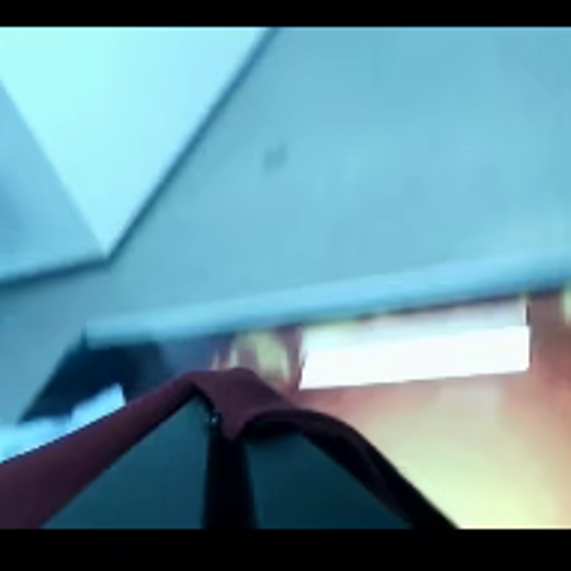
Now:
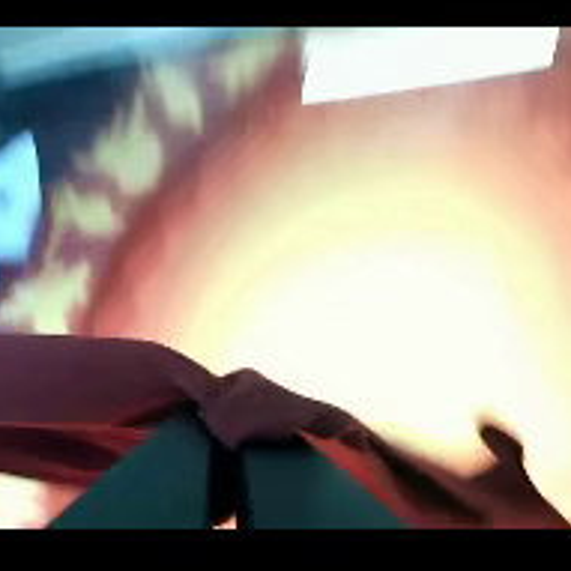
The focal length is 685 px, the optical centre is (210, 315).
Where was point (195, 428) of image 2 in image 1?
on the gripper
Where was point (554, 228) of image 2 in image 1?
out of view
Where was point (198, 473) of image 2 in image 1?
on the gripper
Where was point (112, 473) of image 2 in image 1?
on the gripper
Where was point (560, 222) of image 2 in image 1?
out of view
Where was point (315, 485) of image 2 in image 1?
on the gripper
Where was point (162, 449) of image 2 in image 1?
on the gripper
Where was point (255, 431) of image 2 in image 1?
on the gripper
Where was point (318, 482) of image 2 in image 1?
on the gripper
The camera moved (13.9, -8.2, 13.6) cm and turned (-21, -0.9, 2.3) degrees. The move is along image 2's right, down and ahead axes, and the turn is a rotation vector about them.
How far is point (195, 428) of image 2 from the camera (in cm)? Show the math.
Same point in image 1: it moves with the camera, so can't triangulate
Depth ~ 13.7 cm
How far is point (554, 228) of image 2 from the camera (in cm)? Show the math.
Same point in image 1: out of view, so can't triangulate
Depth ~ 63.3 cm
